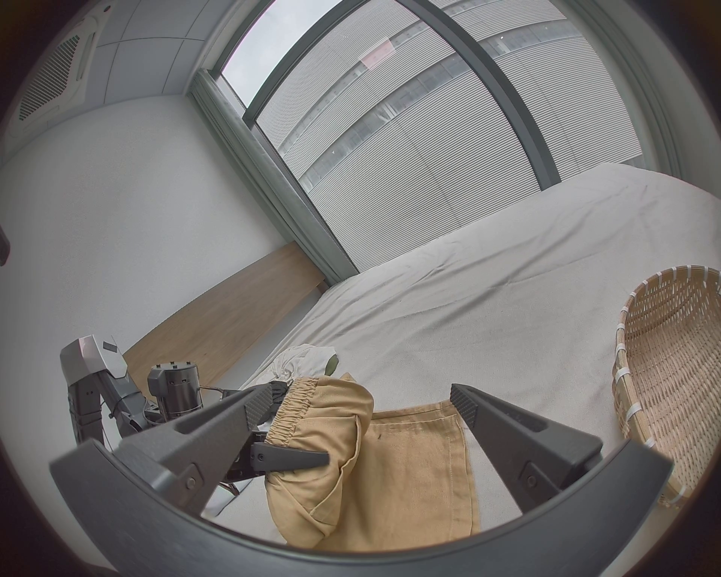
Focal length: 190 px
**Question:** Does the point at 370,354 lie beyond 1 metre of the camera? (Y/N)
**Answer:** N.

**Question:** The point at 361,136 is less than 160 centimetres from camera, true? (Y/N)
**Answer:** Y.

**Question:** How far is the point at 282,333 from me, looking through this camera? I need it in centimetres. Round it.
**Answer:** About 118 centimetres.

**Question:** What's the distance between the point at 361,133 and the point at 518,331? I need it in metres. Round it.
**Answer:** Looks like 1.29 metres.

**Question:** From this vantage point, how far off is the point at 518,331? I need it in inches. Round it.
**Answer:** 10 inches or so.

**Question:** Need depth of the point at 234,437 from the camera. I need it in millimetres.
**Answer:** Its depth is about 54 millimetres.

